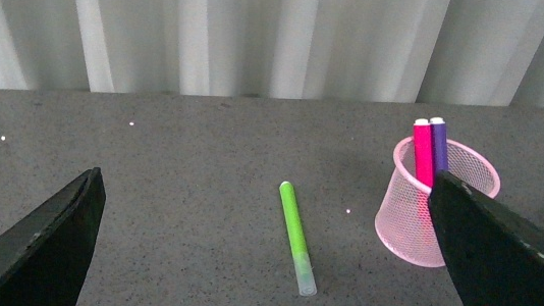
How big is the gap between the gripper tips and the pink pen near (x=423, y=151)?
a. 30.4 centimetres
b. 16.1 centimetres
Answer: a
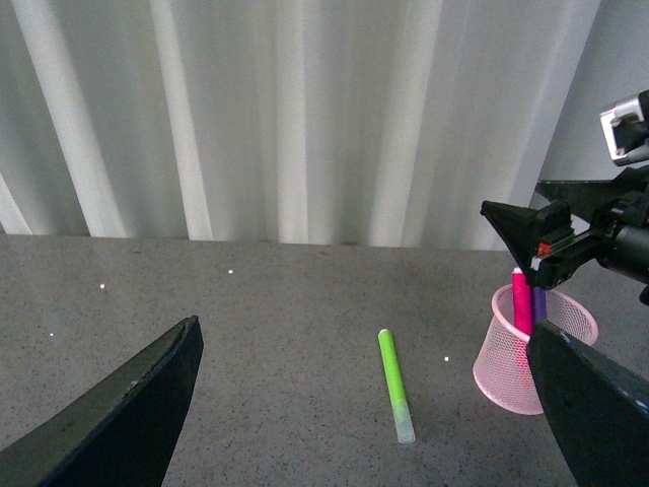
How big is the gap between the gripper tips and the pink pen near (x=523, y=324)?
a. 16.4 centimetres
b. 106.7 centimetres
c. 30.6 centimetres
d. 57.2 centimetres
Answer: c
